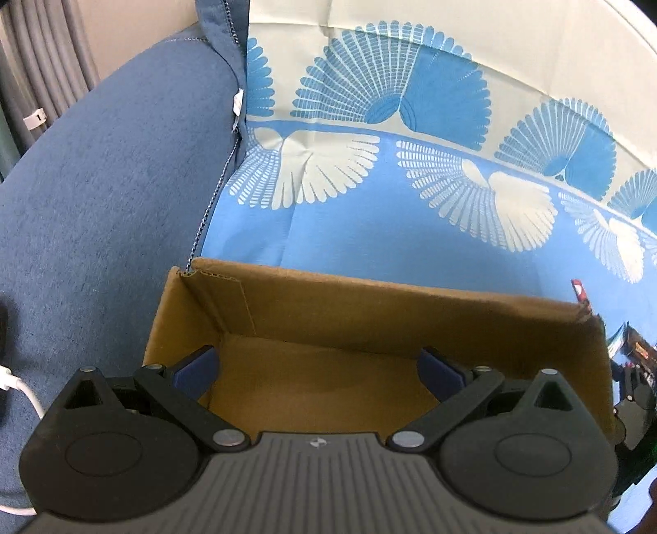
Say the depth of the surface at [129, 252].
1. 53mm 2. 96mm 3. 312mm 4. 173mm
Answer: 4
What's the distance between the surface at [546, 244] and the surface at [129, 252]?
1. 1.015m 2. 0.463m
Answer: 2
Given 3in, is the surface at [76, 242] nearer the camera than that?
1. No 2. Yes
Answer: 1
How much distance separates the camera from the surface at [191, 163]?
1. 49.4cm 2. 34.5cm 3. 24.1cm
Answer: 3
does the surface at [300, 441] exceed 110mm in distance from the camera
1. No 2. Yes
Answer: 1
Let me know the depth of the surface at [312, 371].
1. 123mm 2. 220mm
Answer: 2
